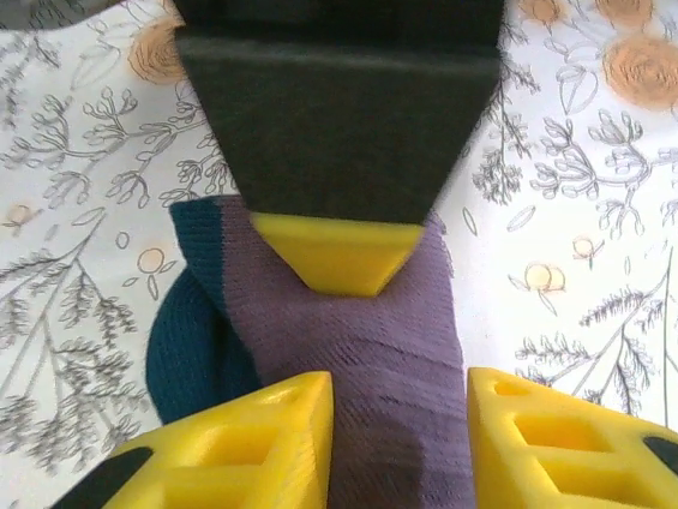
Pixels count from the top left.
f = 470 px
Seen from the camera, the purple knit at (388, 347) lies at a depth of 11 cm.
